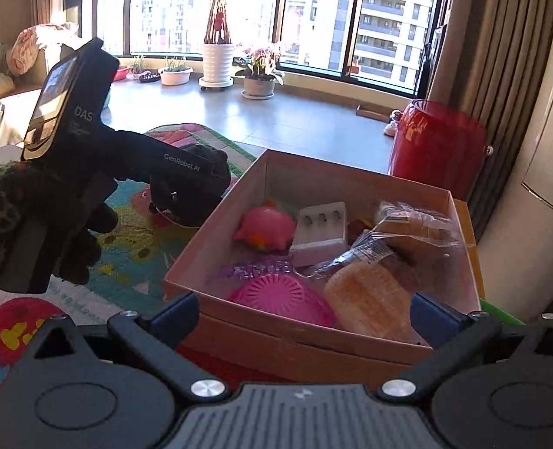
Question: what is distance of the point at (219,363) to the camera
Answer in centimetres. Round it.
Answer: 20 cm

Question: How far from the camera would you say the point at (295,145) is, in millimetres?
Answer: 1805 mm

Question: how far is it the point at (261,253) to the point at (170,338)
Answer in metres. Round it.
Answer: 0.17 m

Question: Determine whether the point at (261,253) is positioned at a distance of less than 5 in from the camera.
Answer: no

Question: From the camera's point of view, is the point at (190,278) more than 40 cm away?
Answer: no

